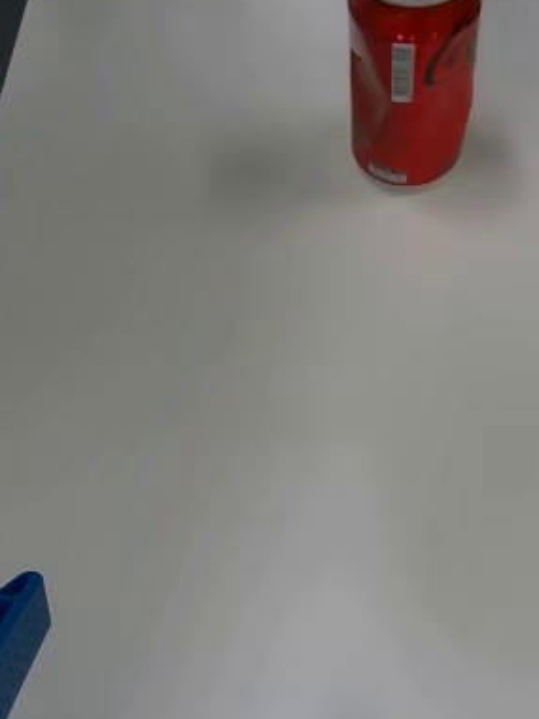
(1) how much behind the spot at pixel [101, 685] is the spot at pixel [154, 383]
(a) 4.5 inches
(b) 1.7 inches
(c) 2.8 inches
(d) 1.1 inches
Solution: c
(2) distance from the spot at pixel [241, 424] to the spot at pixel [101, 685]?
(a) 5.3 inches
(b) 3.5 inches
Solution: a
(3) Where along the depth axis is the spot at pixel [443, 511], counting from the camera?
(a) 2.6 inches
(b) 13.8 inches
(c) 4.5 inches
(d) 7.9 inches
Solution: b
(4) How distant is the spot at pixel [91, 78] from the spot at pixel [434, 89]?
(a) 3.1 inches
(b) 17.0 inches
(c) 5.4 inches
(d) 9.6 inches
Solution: d
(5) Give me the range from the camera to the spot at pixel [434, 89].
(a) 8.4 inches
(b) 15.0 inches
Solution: b
